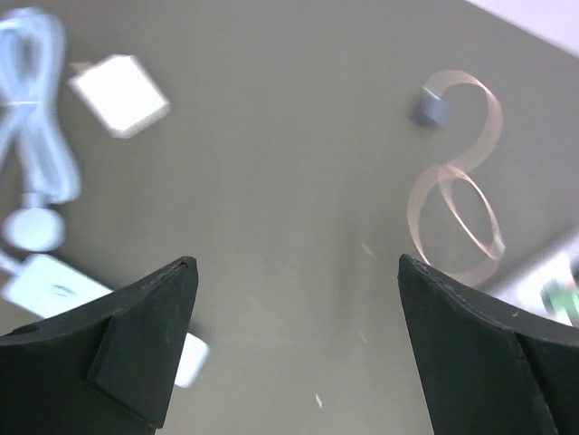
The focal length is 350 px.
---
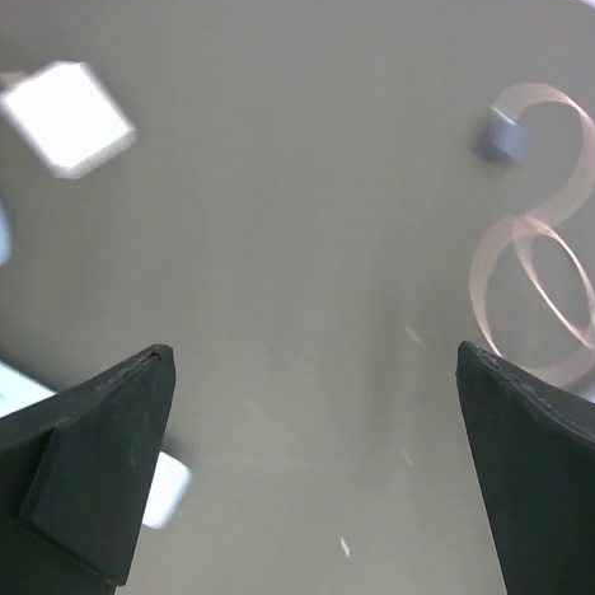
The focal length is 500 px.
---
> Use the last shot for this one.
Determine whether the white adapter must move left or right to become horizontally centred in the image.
right
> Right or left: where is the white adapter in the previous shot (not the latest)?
left
